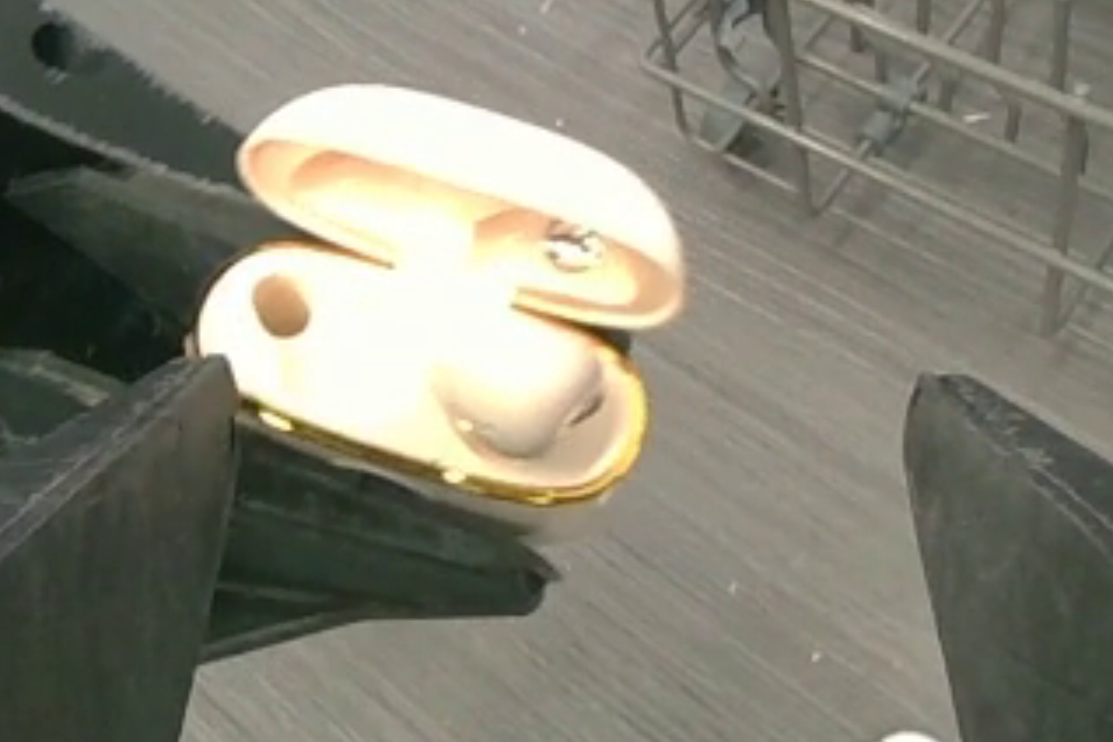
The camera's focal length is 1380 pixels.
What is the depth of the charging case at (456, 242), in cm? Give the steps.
True size ≈ 4.0 cm
Edge pixels: (395, 469), (491, 115)
Size in the image = √((491 - 395)² + (469 - 115)²) = 367 px
Distance = focal length · true size / size in the image = 1380 · 4.0 / 367 = 15.0 cm
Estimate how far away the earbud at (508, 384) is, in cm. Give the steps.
True size ≈ 1.7 cm
Edge pixels: (441, 362), (591, 412)
Size in the image = √((591 - 441)² + (412 - 362)²) = 158 px
Distance = focal length · true size / size in the image = 1380 · 1.7 / 158 = 14.8 cm
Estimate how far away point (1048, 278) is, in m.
0.438
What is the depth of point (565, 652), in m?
0.443
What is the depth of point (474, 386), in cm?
14.8
